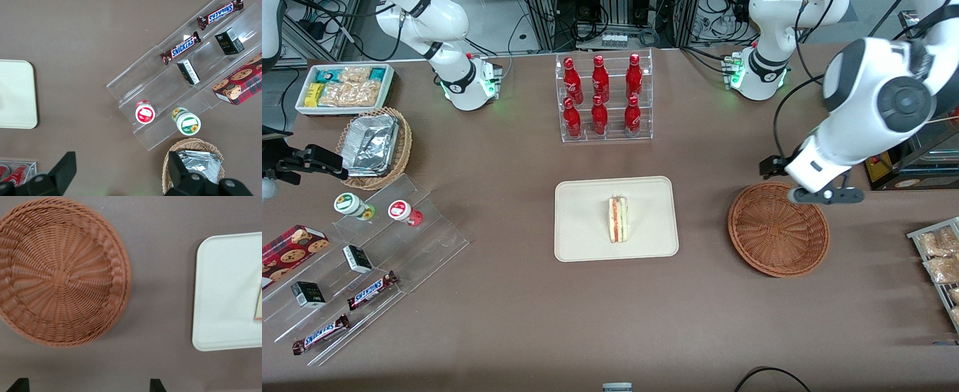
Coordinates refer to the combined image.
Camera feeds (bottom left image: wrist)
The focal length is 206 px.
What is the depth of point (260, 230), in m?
0.421
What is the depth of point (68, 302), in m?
0.460
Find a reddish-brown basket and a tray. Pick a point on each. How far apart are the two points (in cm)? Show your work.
Reddish-brown basket: at (57, 272), depth: about 43.7 cm
Tray: at (224, 292), depth: about 46.3 cm
Difference across the image: about 37.4 cm
Depth difference = 46.3 - 43.7 = 2.6 cm
Total distance = sqrt(difference across the image^2 + depth difference^2) = sqrt(37.4^2 + 2.6^2) = 37.5 cm
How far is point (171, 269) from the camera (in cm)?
44.8
